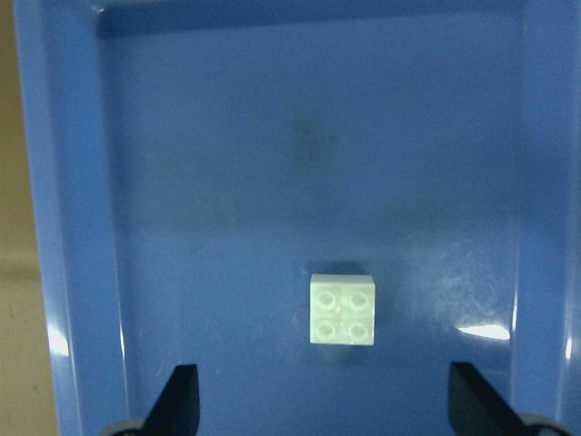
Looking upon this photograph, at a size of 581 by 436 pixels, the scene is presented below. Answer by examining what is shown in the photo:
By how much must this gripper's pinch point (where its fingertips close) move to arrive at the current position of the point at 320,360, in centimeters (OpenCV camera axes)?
(0.4, 3.1, 10.4)

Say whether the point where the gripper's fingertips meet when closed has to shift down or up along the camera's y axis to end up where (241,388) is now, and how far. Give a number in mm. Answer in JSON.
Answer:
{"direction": "down", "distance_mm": 52}

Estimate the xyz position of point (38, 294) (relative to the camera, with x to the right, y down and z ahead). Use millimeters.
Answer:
(-168, 51, 275)

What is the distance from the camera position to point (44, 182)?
22.7 cm

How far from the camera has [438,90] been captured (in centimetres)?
23.8

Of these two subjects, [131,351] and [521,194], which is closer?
[521,194]

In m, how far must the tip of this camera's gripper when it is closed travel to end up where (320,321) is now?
0.078

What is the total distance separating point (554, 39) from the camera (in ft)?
0.691

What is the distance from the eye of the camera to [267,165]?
0.251 meters

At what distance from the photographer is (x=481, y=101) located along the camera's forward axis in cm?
23.7

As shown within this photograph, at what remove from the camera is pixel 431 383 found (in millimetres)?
261

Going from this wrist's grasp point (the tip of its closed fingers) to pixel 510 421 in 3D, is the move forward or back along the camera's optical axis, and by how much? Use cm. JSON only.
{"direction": "back", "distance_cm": 4.9}

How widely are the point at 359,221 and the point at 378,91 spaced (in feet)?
0.249

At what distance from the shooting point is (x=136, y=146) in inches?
10.03

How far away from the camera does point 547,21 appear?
21.3 centimetres

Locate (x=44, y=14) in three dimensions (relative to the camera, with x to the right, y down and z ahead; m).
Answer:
(-0.130, -0.106, 0.218)

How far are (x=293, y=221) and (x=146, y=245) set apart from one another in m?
0.093

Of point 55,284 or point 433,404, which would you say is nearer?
point 55,284

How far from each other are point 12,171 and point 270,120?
16.9cm

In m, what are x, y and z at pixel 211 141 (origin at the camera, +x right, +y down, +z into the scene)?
(-0.049, -0.046, 0.252)

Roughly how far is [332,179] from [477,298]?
11.3cm

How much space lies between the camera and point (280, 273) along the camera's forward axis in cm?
25.9

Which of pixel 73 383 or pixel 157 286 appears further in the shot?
pixel 157 286

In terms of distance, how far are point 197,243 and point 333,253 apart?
84mm

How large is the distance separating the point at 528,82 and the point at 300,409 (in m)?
0.234
